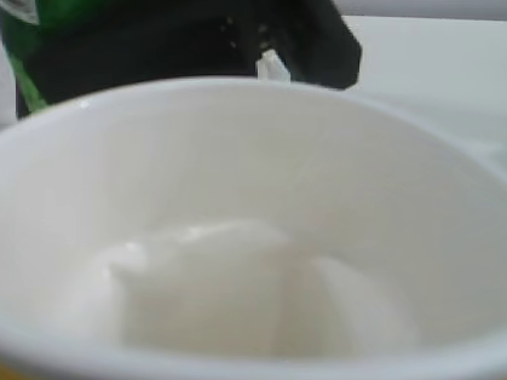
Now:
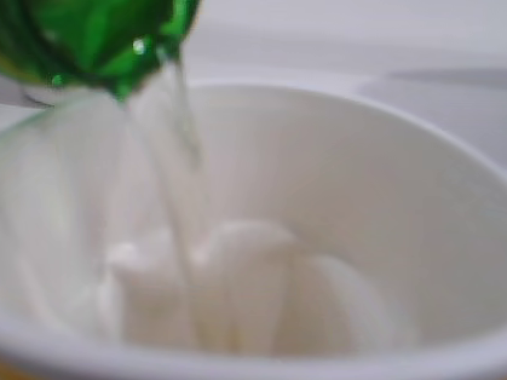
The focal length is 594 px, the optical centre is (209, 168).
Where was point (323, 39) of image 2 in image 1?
[457, 107]
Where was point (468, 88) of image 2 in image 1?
out of view
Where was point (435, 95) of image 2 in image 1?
out of view
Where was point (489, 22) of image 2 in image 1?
out of view
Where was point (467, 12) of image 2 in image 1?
out of view
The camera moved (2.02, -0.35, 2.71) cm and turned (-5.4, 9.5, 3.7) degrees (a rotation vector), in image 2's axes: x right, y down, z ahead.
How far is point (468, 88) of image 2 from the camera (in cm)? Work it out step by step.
Same point in image 1: out of view, so can't triangulate
Depth ≈ 34.0 cm
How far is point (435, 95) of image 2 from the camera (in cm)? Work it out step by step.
Same point in image 1: out of view, so can't triangulate
Depth ≈ 33.7 cm
